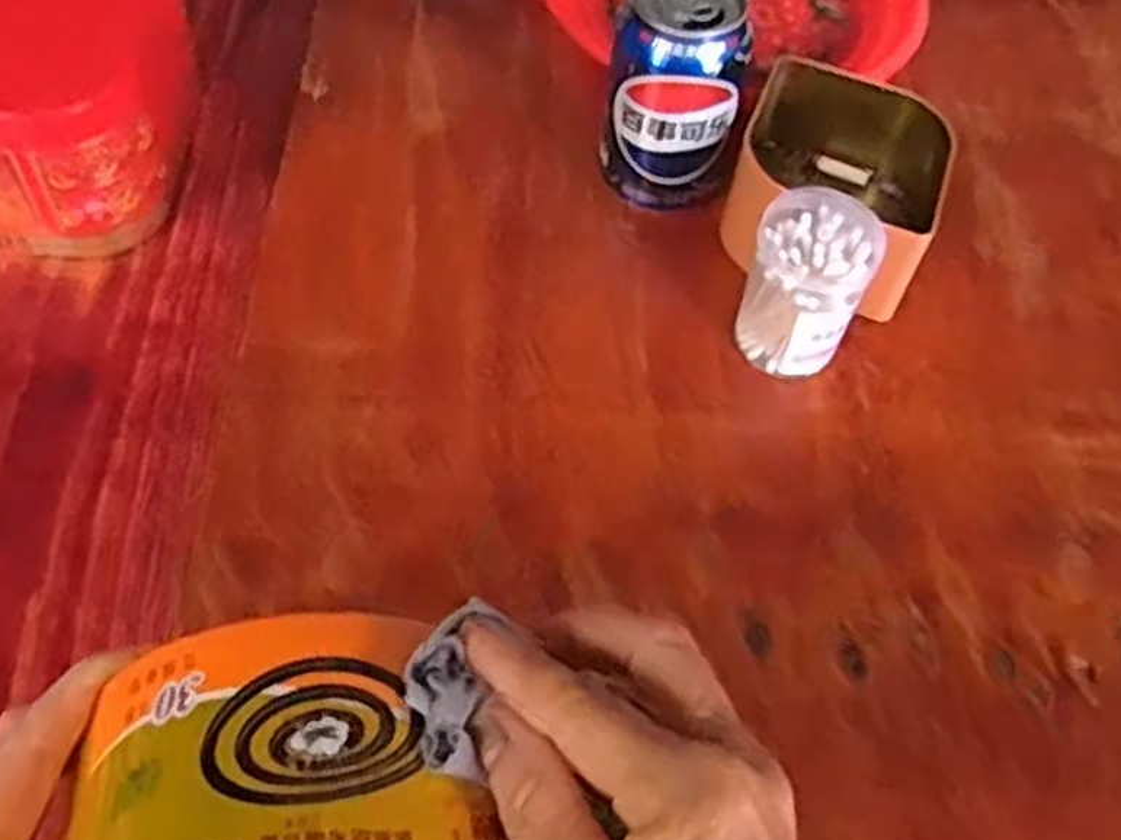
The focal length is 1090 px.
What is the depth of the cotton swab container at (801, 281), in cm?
49.5
